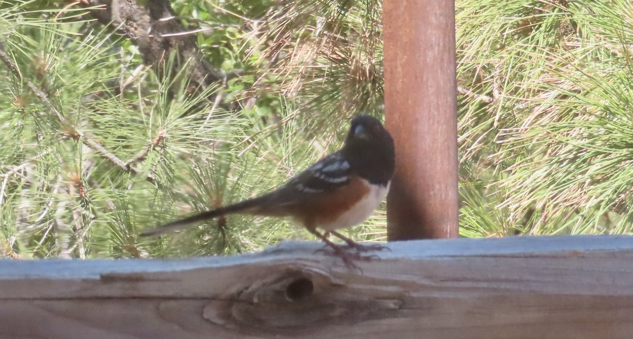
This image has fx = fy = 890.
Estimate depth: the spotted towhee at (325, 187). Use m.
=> 0.622 m
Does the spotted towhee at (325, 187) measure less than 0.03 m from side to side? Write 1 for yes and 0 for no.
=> 0
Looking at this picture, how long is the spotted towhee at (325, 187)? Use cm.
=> 18.5 cm
